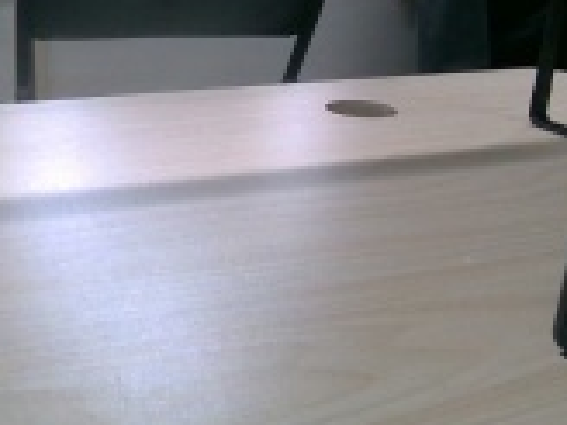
**Question:** Which one is closer up, point [534, 392] or point [264, 257]?
**Answer:** point [534, 392]

**Question:** Which one is closer up, point [150, 312] or point [216, 126]?
**Answer:** point [150, 312]

**Question:** Which one is closer up, point [361, 143] or point [12, 171]?
**Answer:** point [12, 171]

**Question:** What depth would a depth sensor at the camera report for point [209, 57]? Write numbers in words.
**Answer:** one hundred seventy-six centimetres

**Question:** Between point [12, 171] and point [150, 312], how far is it? Write numbers in words.
**Answer:** seventeen centimetres

**Question:** How far from point [361, 143] is point [534, 392]? Write numbers in words.
**Answer:** twenty-seven centimetres

